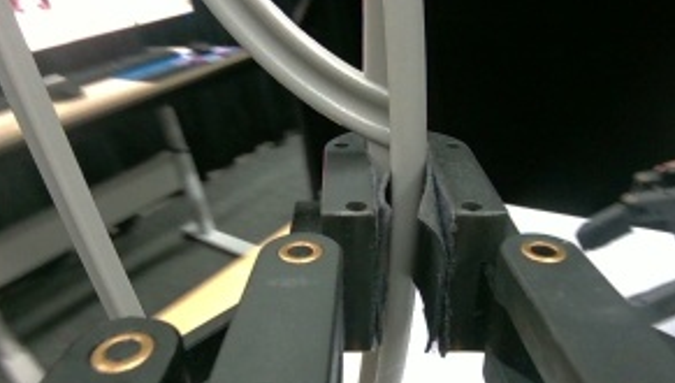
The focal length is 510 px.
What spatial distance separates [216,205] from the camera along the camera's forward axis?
2.346m

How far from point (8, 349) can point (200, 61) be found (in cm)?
101.6

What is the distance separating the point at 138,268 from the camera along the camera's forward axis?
1.957m

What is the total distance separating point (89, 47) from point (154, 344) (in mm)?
1802

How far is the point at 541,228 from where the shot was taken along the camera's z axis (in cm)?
56.9

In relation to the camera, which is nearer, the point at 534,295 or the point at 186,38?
the point at 534,295

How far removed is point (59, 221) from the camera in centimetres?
165.7

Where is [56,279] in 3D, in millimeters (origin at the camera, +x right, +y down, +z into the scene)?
(-1081, 341, 1981)

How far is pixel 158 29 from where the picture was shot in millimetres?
1747

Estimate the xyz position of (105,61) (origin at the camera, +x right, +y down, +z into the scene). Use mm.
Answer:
(-751, -422, 1666)

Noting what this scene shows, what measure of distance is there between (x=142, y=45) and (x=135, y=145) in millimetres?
470

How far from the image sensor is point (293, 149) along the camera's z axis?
2821 mm

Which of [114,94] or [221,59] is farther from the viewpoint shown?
[221,59]

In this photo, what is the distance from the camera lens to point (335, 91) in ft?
0.306

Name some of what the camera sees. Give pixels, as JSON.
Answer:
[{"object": "pale grey plastic hanger", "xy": [404, 91]}]

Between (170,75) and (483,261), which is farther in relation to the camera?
(170,75)

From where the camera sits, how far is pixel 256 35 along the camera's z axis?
0.089 m

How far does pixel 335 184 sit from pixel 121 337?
4.2 cm
